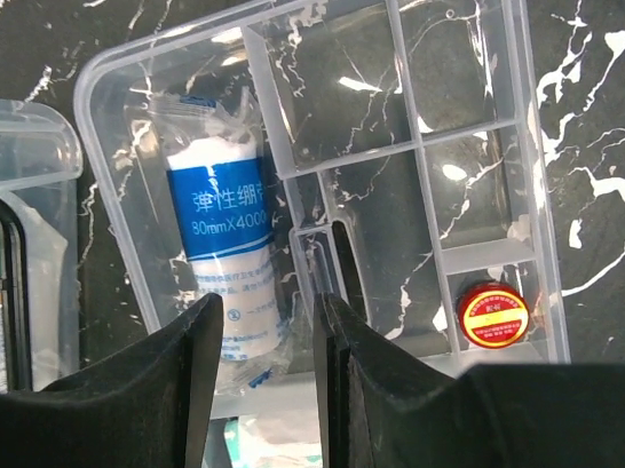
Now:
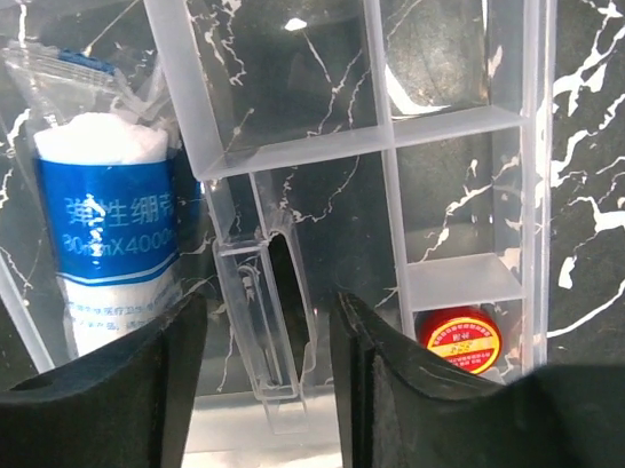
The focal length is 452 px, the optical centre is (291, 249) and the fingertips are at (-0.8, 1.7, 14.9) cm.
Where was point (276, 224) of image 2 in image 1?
[337, 209]
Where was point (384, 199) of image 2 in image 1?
[418, 186]
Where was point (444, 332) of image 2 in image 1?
[478, 304]
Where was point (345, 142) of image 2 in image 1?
[385, 142]
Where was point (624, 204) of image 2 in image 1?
[615, 171]
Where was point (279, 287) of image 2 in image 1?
[340, 259]
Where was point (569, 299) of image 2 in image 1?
[581, 258]
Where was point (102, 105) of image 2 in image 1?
[210, 130]
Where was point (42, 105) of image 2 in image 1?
[173, 131]
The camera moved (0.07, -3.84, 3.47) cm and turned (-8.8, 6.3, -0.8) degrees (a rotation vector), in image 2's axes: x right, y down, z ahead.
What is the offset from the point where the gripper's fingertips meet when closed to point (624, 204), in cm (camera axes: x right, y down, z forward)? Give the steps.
Match in image 1: (615, 171)
Lens distortion: small
Corrected for the turn = (615, 171) rotated by (8.8, -6.3, 0.8) degrees = (557, 109)
Disparity in y = 109 − 204 = -95 px
Pixels from centre = 109 − 249 = -140 px
Depth = (focal length × move down − pixels from centre × move ahead) / disparity = (452 × (-3.84) − (-140) × 3.47) / (-95) = (-1735.68 − (-485.8)) / (-95) = -1249.88 / (-95) = 13.2 cm
Right of the camera ≈ 9.9 cm
Down from the camera ≈ -1.3 cm
From the fingertips = (right, down, depth) − fingertips = (9.9, -1.3, 13.2) − (-0.8, 1.7, 14.9) = (10.7, -3.0, -1.7) cm
Would closing now pinch that exact spot? no
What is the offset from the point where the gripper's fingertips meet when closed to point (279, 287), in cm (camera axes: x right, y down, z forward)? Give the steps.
Match in image 1: (340, 259)
Lens distortion: small
Corrected for the turn = (340, 259) rotated by (8.8, -6.3, 0.8) degrees = (291, 190)
Disparity in y = 190 − 287 = -97 px
Pixels from centre = 190 − 249 = -59 px
Depth = (focal length × move down − pixels from centre × move ahead) / disparity = (452 × (-3.84) − (-59) × 3.47) / (-97) = (-1735.68 − (-204.73)) / (-97) = -1530.95 / (-97) = 15.8 cm
Right of the camera = (x − centre x) × depth / focal length = (279 − 291) × 15.8 / 452 = -0.4 cm
Down from the camera = (y − centre y) × depth / focal length = (287 − 249) × 15.8 / 452 = 1.3 cm
From the fingertips = (right, down, depth) − fingertips = (-0.4, 1.3, 15.8) − (-0.8, 1.7, 14.9) = (0.4, -0.4, 0.9) cm
Would closing now pinch that exact spot? maybe
